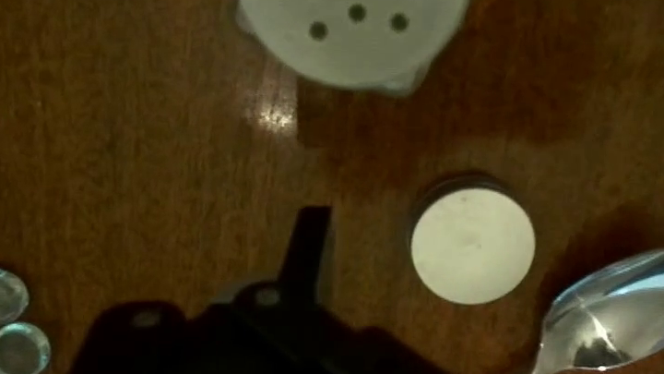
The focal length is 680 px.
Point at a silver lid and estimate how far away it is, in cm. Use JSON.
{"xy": [474, 245], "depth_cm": 22.5}
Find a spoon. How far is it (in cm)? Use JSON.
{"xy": [618, 314], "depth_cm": 22.6}
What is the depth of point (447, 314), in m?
0.243
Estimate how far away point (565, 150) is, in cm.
22.8
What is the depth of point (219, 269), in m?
0.235
